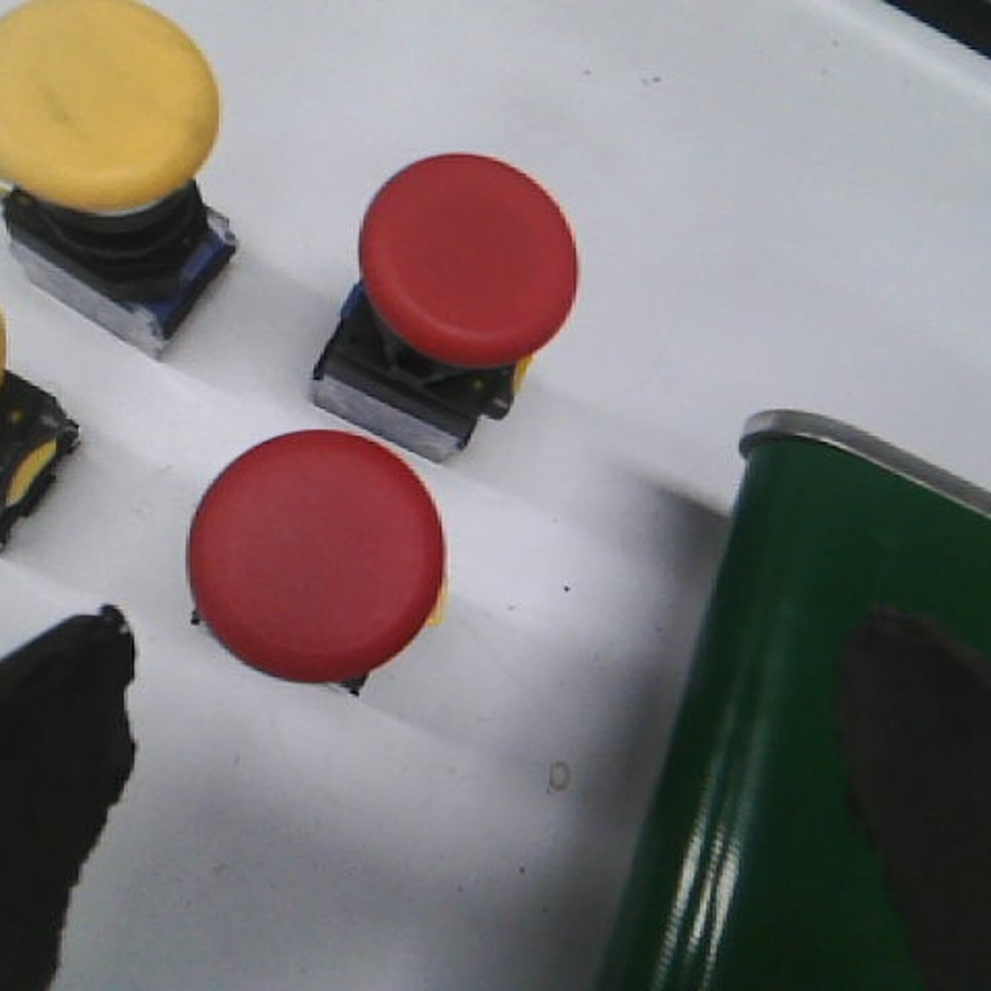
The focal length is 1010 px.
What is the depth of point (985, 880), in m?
0.080
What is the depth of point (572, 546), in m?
0.242
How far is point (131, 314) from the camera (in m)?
0.209
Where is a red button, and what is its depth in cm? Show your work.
Pixel: (316, 531)
Edge pixels: (188, 556), (442, 556)
Span in pixels = 442 - 188 = 254 px
Actual span ≈ 3.8 cm
Distance = focal length · actual span / span in pixels = 1010 · 3.8 / 254 = 15.1 cm
